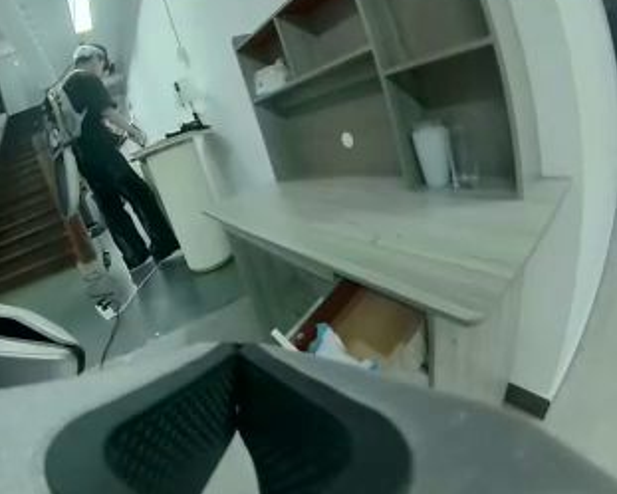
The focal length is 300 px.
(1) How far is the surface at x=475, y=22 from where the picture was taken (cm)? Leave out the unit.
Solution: 48.7
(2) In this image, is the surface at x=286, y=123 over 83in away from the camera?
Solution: Nope.
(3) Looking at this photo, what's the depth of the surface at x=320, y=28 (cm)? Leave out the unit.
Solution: 78.7
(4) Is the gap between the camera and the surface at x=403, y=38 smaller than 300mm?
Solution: Nope.
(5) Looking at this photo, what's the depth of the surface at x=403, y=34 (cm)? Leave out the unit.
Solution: 61.0
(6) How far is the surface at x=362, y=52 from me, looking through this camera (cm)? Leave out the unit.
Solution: 60.2
